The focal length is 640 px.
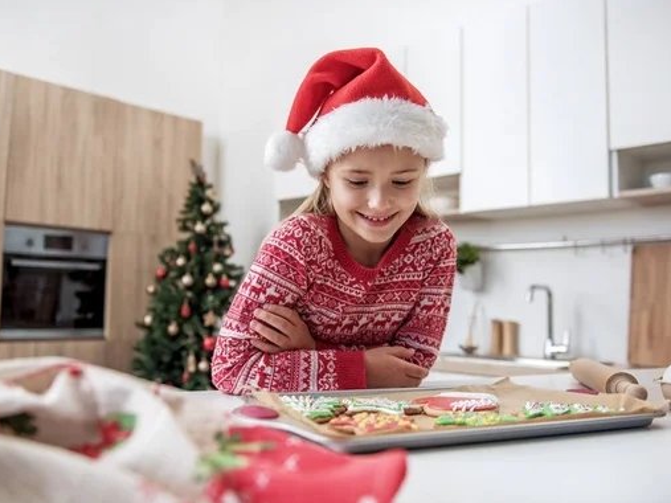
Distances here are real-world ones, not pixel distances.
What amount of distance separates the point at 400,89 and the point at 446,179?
211 centimetres

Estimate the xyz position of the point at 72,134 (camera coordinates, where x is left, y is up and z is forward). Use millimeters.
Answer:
(1497, 665, 3619)

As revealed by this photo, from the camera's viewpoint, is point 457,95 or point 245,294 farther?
point 457,95

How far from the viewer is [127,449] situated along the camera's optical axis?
395 mm

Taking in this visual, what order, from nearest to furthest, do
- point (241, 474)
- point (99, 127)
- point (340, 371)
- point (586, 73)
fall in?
point (241, 474)
point (340, 371)
point (586, 73)
point (99, 127)

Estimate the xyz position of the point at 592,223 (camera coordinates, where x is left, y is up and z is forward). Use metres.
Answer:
(-1.21, 0.13, 3.02)

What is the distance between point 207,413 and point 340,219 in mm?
932

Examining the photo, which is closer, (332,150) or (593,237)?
(332,150)

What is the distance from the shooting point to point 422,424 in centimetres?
75

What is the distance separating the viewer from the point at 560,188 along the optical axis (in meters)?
2.78

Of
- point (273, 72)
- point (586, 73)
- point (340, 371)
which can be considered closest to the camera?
point (340, 371)

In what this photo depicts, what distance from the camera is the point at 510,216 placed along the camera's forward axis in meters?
3.25

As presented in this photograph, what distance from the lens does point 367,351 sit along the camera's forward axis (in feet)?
4.16

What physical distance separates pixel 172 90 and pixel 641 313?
3421 millimetres

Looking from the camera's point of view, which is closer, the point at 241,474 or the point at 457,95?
the point at 241,474

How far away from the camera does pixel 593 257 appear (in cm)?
300

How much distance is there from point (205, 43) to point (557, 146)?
122 inches

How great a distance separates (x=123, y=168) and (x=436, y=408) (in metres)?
3.40

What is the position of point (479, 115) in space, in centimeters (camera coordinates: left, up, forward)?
(-70, 66, 310)

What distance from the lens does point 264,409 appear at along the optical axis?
30.6 inches

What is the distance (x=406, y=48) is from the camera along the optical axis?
11.3ft

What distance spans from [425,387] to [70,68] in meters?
3.61

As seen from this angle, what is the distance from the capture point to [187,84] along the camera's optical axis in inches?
186
